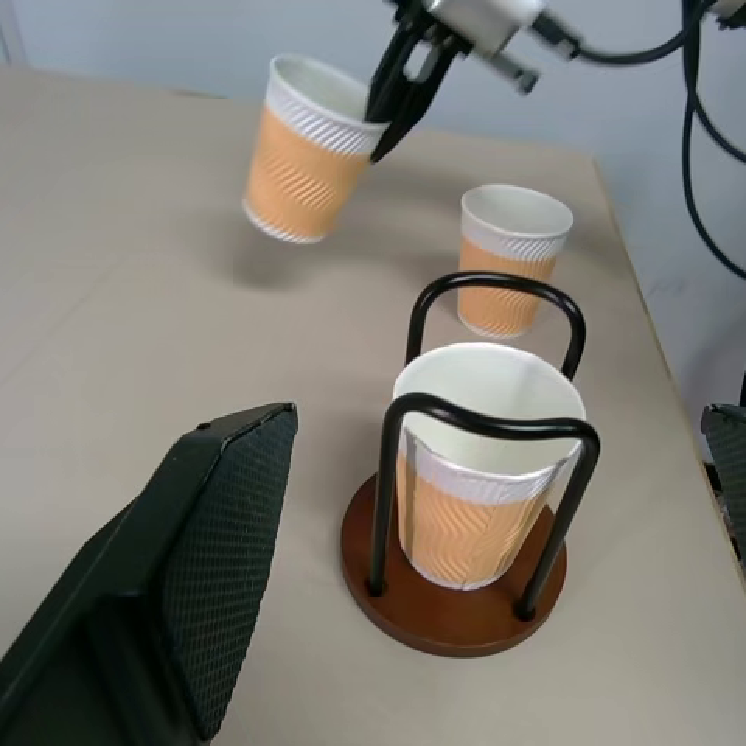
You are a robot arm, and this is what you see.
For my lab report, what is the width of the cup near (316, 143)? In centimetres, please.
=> Around 6.2 cm, I'd say.
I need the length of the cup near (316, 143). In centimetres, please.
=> 10.4 cm, roughly.
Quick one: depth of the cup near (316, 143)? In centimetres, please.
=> Depth: 33.0 cm.
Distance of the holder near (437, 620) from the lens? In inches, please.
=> 10.0 in.
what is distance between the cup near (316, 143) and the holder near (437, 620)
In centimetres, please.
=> Just about 24.9 cm.
